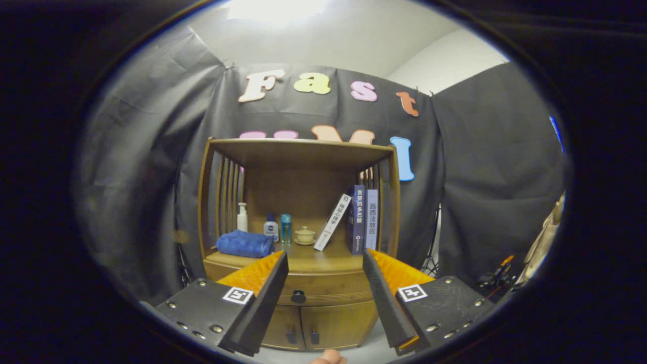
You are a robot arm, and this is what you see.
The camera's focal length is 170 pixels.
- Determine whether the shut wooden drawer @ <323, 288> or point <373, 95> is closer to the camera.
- the shut wooden drawer @ <323, 288>
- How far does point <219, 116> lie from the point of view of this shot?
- 73.4 centimetres
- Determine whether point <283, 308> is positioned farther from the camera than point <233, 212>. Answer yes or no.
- no
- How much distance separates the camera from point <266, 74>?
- 90.1 centimetres
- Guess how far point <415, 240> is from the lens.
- 94.4 centimetres
